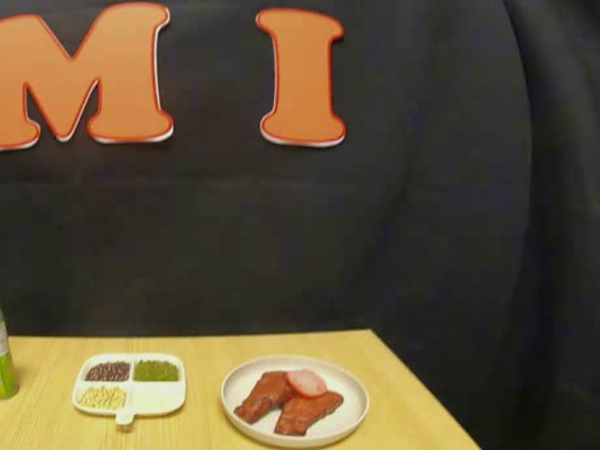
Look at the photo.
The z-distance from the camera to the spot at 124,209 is 74.0 centimeters.
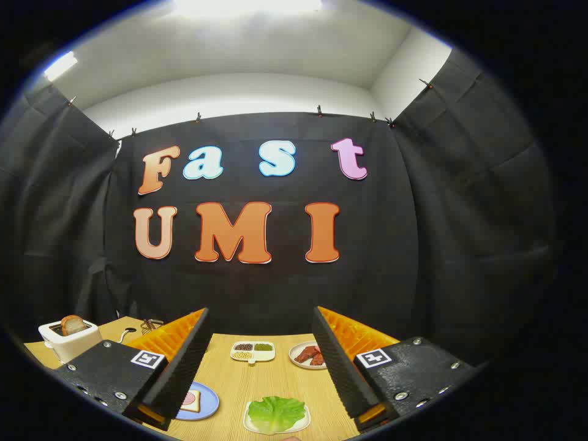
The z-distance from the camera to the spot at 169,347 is 7.0 centimeters.
